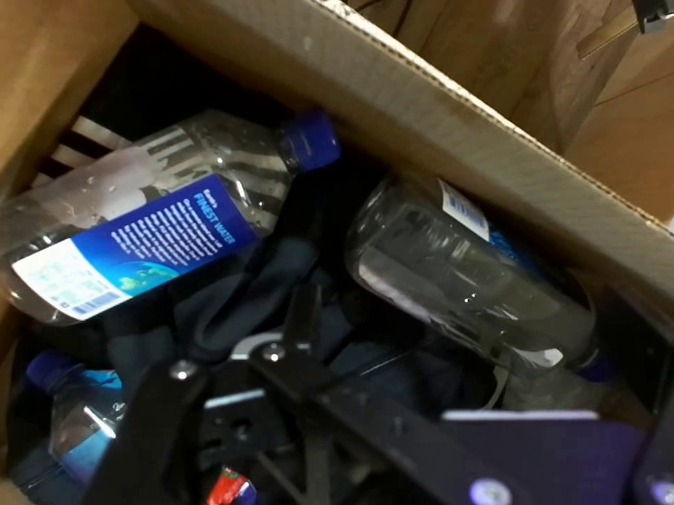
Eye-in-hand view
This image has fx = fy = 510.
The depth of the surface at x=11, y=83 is 22.1 cm.
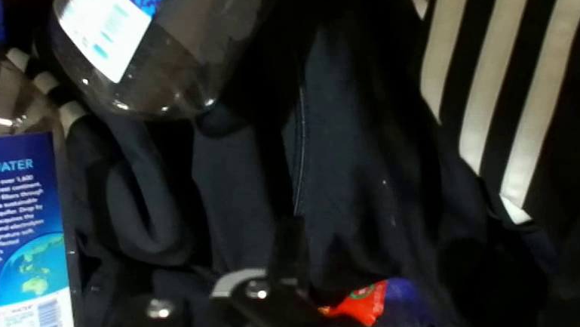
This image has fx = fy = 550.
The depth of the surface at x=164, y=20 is 20.4 cm.
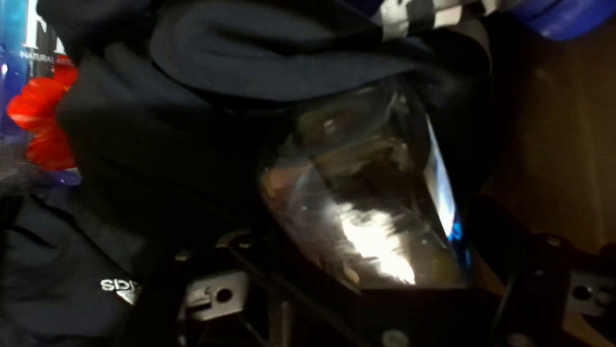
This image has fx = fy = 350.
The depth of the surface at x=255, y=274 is 9.9 cm.
